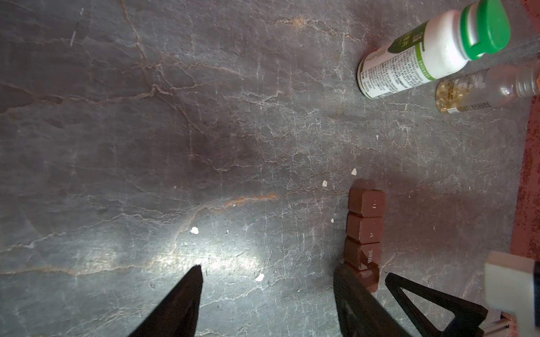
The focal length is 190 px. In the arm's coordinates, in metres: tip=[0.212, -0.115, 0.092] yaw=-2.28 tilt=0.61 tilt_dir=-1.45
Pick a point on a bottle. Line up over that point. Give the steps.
Bottle: at (432, 52)
Where the gripper would land: (225, 224)
Gap right in the picture ≈ 0.163 m
Gap up in the picture ≈ 0.141 m
Picture right, in the arm's axes = (cos(yaw), sin(yaw)) = (cos(-2.28), sin(-2.28)) = (-0.651, -0.759)
Picture up, in the arm's axes = (-sin(yaw), cos(yaw)) = (0.759, -0.651)
Move = gap right × picture right + gap up × picture up = 0.163 × (-0.651, -0.759) + 0.141 × (0.759, -0.651) = (0.001, -0.216) m
New position = tip + move = (0.212, -0.115) + (0.001, -0.216) = (0.213, -0.331) m
Distance to move = √(0.001² + (-0.216)²) = 0.216 m
Already lined up (within 0.02 m)? 0.216 ≥ 0.02, so no
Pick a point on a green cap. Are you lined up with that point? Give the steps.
Green cap: at (492, 19)
Where the gripper would land: (225, 224)
Gap right in the picture ≈ 0.170 m
Gap up in the picture ≈ 0.150 m
Picture right, in the arm's axes = (cos(yaw), sin(yaw)) = (cos(-2.28), sin(-2.28)) = (-0.651, -0.759)
Picture up, in the arm's axes = (-sin(yaw), cos(yaw)) = (0.759, -0.651)
Move = gap right × picture right + gap up × picture up = 0.170 × (-0.651, -0.759) + 0.150 × (0.759, -0.651) = (0.003, -0.227) m
New position = tip + move = (0.212, -0.115) + (0.003, -0.227) = (0.215, -0.342) m
Distance to move = √(0.003² + (-0.227)²) = 0.227 m
Lined up (within 0.02 m)? 0.227 ≥ 0.02, so no
